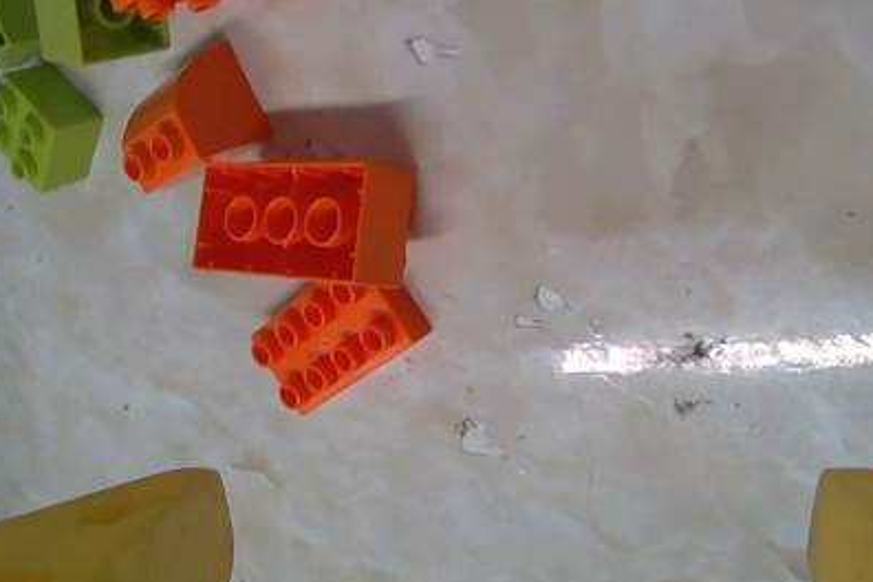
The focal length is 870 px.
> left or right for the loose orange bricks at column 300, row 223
left
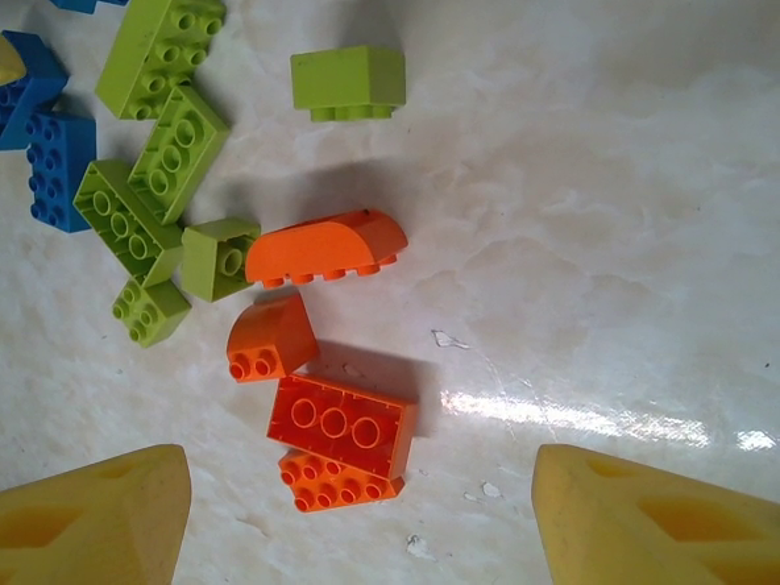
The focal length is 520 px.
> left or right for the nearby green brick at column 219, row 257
left
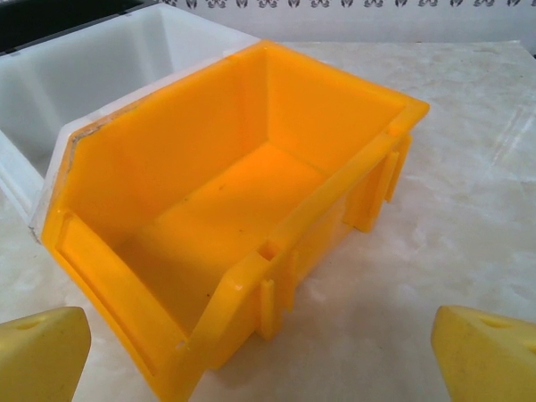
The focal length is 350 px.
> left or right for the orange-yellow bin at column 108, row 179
left
